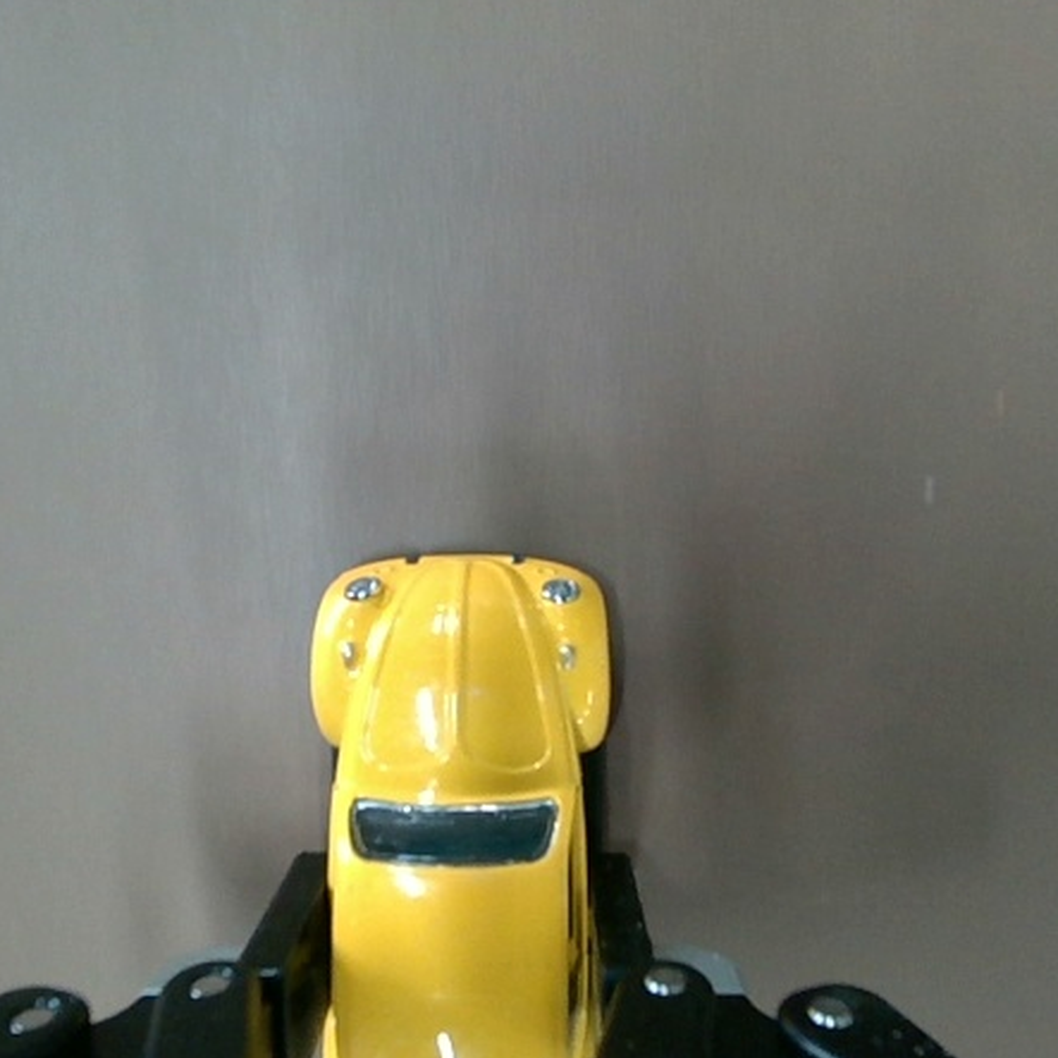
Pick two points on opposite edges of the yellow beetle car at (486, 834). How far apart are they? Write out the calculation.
Real size ≈ 3.7 cm
Edge pixels: (330, 834), (583, 834)
Apparent size = 583 - 330 = 253 px
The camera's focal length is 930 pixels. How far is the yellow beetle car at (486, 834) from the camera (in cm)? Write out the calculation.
Distance from the camera = focal length * real size / apparent size = 930 * 3.7 / 253 = 13.6 cm
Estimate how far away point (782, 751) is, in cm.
16.1
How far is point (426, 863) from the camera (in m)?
0.129
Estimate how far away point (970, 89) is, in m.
0.153
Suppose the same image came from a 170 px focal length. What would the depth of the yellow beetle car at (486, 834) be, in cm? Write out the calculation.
Distance from the camera = focal length * real size / apparent size = 170 * 3.7 / 253 = 2.5 cm
